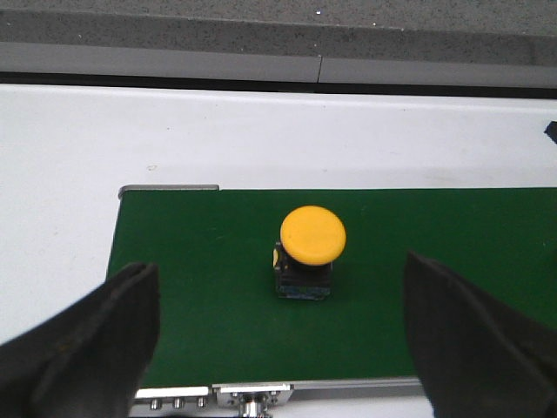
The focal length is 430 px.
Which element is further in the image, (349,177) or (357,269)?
(349,177)

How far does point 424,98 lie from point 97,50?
37.8cm

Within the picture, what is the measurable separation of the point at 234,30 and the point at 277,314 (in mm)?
290

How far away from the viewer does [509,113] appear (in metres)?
0.516

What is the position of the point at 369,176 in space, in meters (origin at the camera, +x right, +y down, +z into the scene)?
(0.095, -0.014, 0.450)

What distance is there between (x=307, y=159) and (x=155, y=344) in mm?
363

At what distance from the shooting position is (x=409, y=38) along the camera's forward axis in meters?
0.449

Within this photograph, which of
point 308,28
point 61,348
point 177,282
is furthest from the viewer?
point 308,28

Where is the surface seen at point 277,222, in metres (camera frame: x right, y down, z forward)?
(-0.002, 0.026, 0.332)

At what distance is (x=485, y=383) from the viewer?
7.9 cm

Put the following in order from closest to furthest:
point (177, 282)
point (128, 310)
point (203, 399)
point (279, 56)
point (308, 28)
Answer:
point (128, 310) < point (203, 399) < point (177, 282) < point (308, 28) < point (279, 56)

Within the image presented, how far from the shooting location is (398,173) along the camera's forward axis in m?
0.454

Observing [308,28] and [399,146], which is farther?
[399,146]

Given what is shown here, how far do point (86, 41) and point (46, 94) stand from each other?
0.279ft

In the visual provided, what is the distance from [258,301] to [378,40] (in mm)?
304

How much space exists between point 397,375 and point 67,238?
0.297 meters

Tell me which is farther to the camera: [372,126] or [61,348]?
[372,126]

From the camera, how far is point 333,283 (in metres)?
0.307

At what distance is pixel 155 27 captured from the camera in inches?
17.00

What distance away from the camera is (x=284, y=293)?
0.295m

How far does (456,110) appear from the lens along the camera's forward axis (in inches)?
20.23

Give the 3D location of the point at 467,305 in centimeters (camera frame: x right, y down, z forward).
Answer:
(3.8, 2.3, 8.6)

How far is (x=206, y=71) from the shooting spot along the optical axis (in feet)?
1.623
